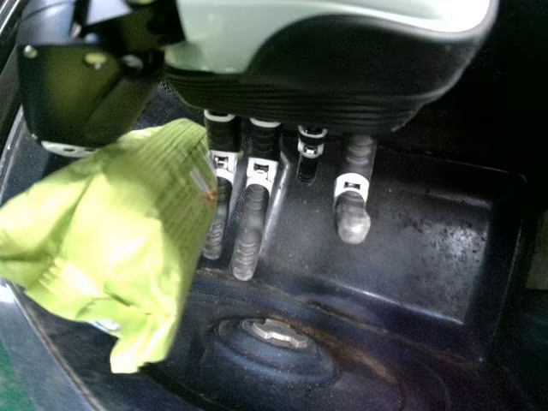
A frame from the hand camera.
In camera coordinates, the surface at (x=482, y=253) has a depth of 27.9 centimeters.
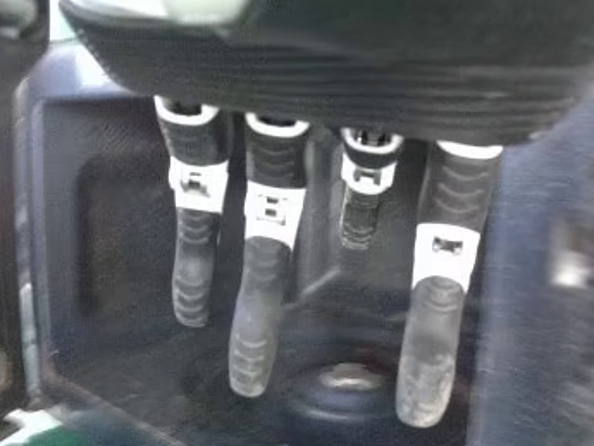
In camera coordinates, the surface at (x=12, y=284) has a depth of 41.2 centimeters.
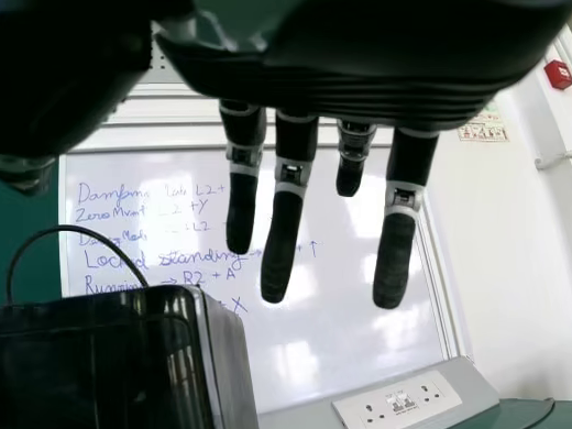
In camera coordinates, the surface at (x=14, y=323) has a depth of 13.4 centimeters.
